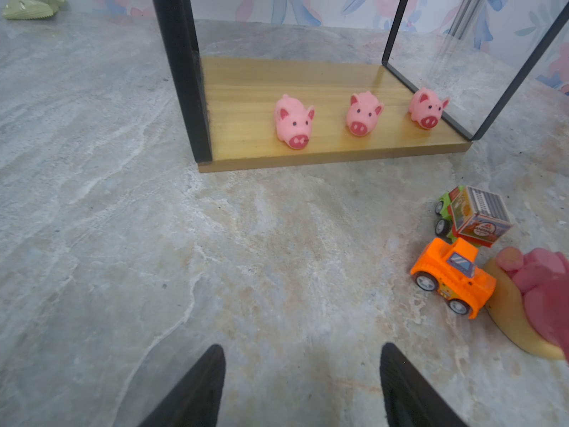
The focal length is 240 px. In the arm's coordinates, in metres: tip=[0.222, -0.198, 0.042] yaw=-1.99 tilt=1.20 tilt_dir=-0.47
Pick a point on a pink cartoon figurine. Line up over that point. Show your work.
Pink cartoon figurine: at (292, 116)
Spot straight below the gripper: (292, 376)
Error right in the picture ≈ -0.006 m
Error up in the picture ≈ 0.167 m
Picture right, in the arm's axes = (cos(yaw), sin(yaw)) = (cos(-1.99), sin(-1.99)) = (-0.407, -0.913)
Picture up, in the arm's axes = (-sin(yaw), cos(yaw)) = (0.913, -0.407)
Move = error right × picture right + error up × picture up = -0.006 × (-0.407, -0.913) + 0.167 × (0.913, -0.407) = (0.155, -0.062) m
New position = tip + move = (0.222, -0.198) + (0.155, -0.062) = (0.377, -0.260) m
Length of the move = √(0.155² + (-0.062)²) = 0.167 m
Already lined up (within 0.02 m)? 0.167 ≥ 0.02, so no
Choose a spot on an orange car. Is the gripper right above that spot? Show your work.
Orange car: at (444, 272)
Spot straight below the gripper: (292, 376)
Error right in the picture ≈ 0.091 m
Error up in the picture ≈ 0.049 m
Picture right, in the arm's axes = (cos(yaw), sin(yaw)) = (cos(-1.99), sin(-1.99)) = (-0.407, -0.913)
Picture up, in the arm's axes = (-sin(yaw), cos(yaw)) = (0.913, -0.407)
Move = error right × picture right + error up × picture up = 0.091 × (-0.407, -0.913) + 0.049 × (0.913, -0.407) = (0.008, -0.103) m
New position = tip + move = (0.222, -0.198) + (0.008, -0.103) = (0.230, -0.301) m
Length of the move = √(0.008² + (-0.103)²) = 0.103 m
Lined up (within 0.02 m)? 0.103 ≥ 0.02, so no
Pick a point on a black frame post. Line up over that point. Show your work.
Black frame post: at (184, 36)
Spot straight below the gripper: (292, 376)
Error right in the picture ≈ -0.069 m
Error up in the picture ≈ 0.126 m
Picture right, in the arm's axes = (cos(yaw), sin(yaw)) = (cos(-1.99), sin(-1.99)) = (-0.407, -0.913)
Picture up, in the arm's axes = (-sin(yaw), cos(yaw)) = (0.913, -0.407)
Move = error right × picture right + error up × picture up = -0.069 × (-0.407, -0.913) + 0.126 × (0.913, -0.407) = (0.143, 0.012) m
New position = tip + move = (0.222, -0.198) + (0.143, 0.012) = (0.365, -0.186) m
Length of the move = √(0.143² + 0.012²) = 0.144 m
Already lined up (within 0.02 m)? 0.144 ≥ 0.02, so no
